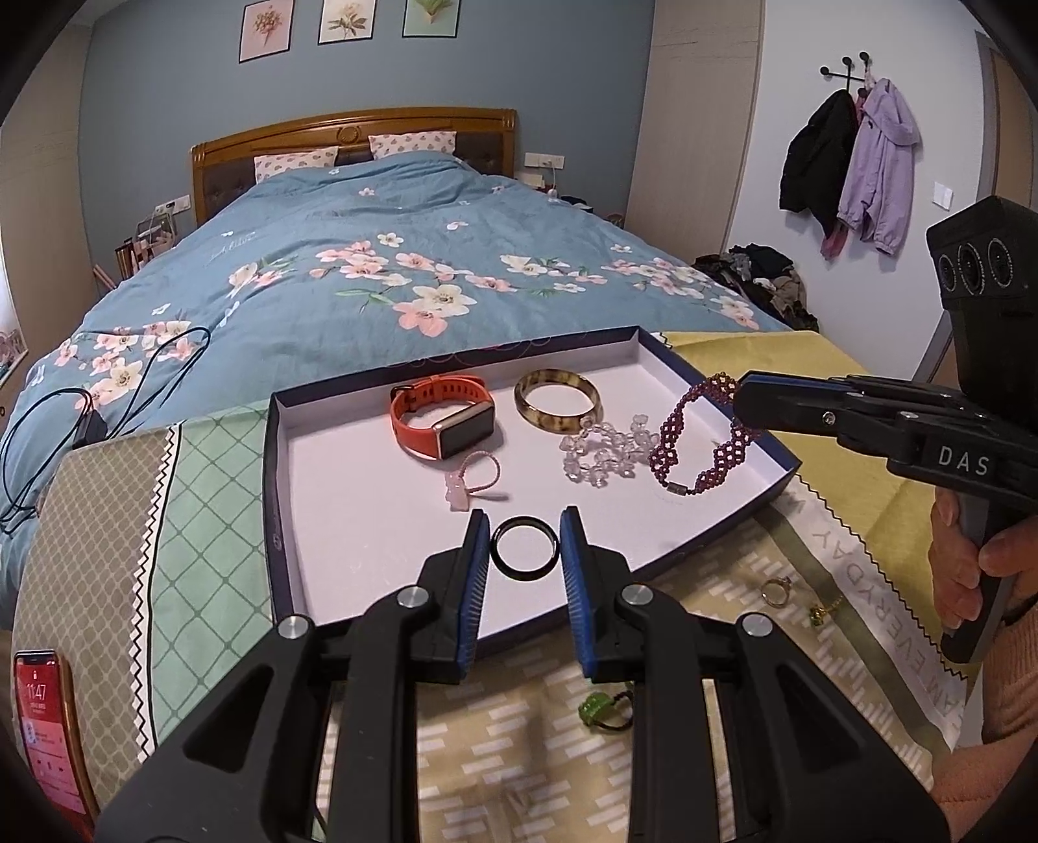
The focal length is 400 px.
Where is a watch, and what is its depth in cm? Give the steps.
Position in the image: (470, 425)
Edges: (393, 430), (493, 401)
Apparent span = √((493 − 393)² + (430 − 401)²) = 104 px
Physical span ≈ 6.2 cm
Depth = focal length × physical span ÷ apparent span = 400 × 6.2 ÷ 104 = 23.8 cm
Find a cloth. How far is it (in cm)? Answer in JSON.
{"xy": [823, 179], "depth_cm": 100.5}
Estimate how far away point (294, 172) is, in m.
1.36
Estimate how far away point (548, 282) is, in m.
0.73
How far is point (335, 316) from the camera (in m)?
0.46
